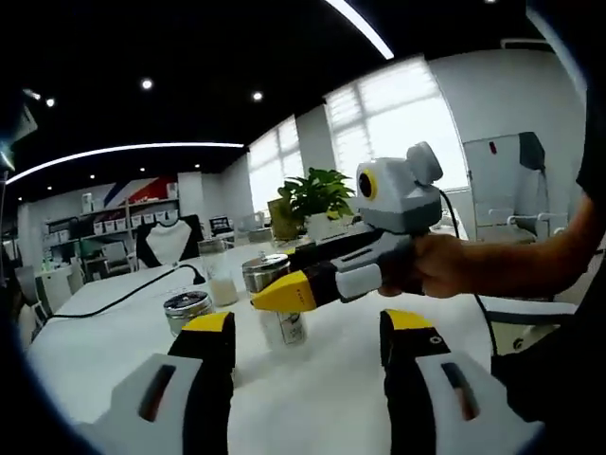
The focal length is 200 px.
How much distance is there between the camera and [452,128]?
1.58m

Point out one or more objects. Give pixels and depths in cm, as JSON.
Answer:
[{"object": "bottle", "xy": [284, 318], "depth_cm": 15.6}]

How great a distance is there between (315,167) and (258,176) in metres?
1.63

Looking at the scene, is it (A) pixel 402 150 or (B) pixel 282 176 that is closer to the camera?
(A) pixel 402 150

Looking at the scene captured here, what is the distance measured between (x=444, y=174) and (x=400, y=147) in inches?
24.77

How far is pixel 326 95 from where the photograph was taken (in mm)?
2625

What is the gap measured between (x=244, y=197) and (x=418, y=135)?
389.1cm

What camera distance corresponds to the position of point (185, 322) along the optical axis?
114 millimetres

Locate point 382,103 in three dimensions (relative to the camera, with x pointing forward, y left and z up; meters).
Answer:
(2.092, -0.934, 1.570)

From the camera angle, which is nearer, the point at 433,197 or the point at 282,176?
the point at 433,197

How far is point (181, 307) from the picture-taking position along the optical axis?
0.12 meters

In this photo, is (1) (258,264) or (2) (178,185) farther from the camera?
(2) (178,185)

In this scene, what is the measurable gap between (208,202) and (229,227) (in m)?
2.28

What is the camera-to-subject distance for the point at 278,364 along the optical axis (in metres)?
0.16

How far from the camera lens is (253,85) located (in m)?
2.45

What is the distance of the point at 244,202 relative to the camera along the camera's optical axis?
4.58 meters

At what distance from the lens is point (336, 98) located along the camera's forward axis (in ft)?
8.28

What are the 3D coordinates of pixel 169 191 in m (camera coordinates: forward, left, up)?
(3.988, 3.434, 0.865)
